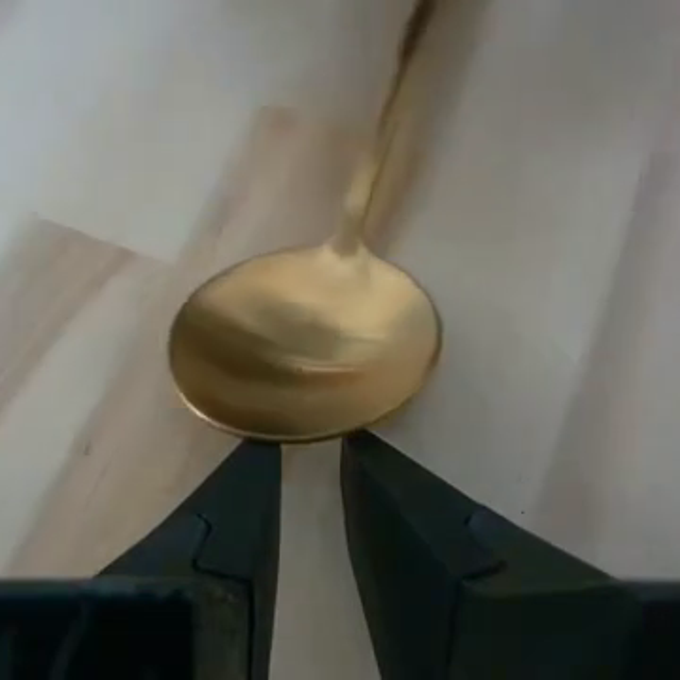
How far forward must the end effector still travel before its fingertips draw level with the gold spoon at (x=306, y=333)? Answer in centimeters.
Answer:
1.9
